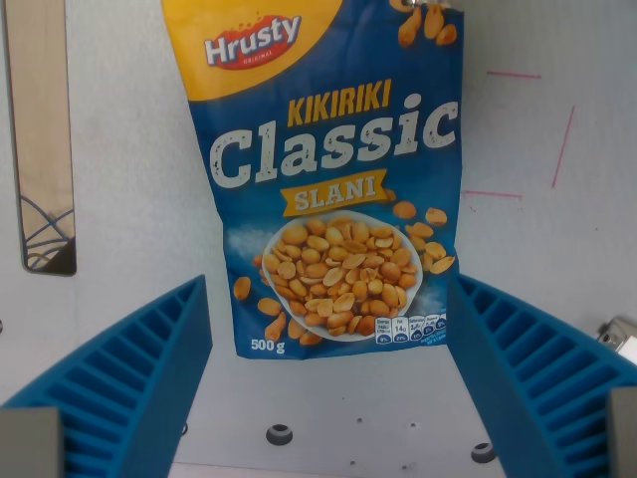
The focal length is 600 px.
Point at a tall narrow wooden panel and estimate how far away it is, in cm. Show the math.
Position in the image: (43, 128)
Edges: (13, 139), (70, 136)
Span in the image = sqrt((70 - 13)**2 + (139 - 136)**2) = 57 px
Physical span ~ 3.1 cm
Distance = focal length * physical span / span in the image = 600 * 3.1 / 57 = 32.6 cm
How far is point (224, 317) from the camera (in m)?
0.382
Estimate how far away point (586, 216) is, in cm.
35.6
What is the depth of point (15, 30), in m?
0.309
